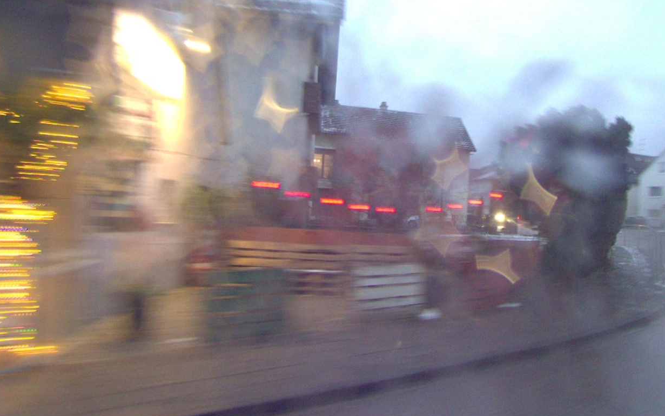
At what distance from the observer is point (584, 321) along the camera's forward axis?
8.03m

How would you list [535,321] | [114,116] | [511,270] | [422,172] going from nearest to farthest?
[114,116] → [535,321] → [511,270] → [422,172]

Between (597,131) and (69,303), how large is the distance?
10.3 meters

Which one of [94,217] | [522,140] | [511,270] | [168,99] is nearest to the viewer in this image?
[94,217]

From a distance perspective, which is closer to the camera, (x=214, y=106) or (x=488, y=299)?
(x=488, y=299)

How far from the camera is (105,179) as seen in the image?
6893 mm

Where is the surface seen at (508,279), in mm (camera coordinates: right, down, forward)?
(3522, 1366, 10355)

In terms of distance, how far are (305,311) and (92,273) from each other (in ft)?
9.94

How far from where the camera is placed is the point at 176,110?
961 cm

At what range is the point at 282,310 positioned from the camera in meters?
7.00

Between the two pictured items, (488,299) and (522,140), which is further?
(522,140)

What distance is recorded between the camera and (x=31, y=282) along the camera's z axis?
5252 mm

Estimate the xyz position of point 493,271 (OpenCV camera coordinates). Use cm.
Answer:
(291, 111, 938)

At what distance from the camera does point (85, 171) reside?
21.2ft

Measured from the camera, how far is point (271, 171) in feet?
59.7

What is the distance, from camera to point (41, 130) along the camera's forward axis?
18.1ft

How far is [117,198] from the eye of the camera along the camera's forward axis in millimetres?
7327

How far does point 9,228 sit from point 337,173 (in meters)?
10.5

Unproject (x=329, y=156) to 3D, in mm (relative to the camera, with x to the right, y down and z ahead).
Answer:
(-65, -1498, 16184)

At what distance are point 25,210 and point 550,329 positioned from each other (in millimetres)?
6750

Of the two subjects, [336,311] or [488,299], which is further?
[488,299]

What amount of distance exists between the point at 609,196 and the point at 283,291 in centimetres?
758

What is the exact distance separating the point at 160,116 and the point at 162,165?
2.52 ft
